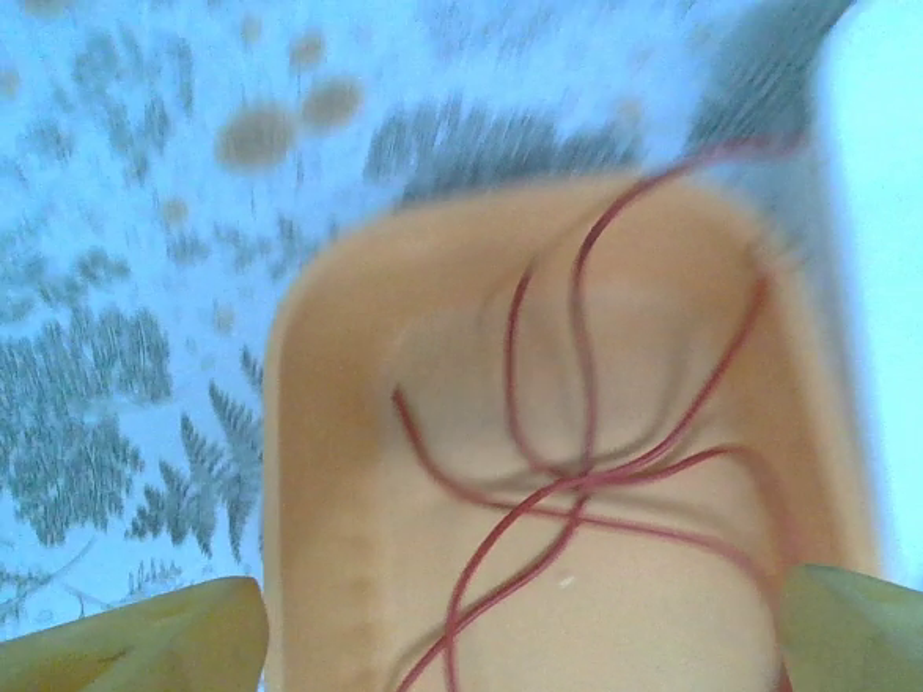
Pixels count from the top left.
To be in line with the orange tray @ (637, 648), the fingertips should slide 43mm to the right.
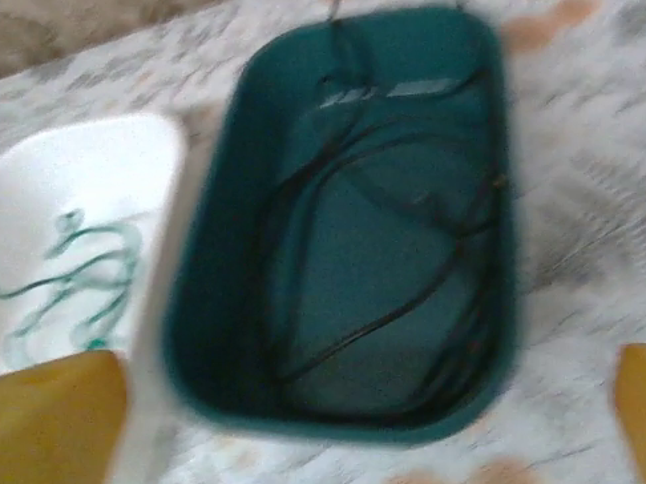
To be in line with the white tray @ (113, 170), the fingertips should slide 181mm to the left.
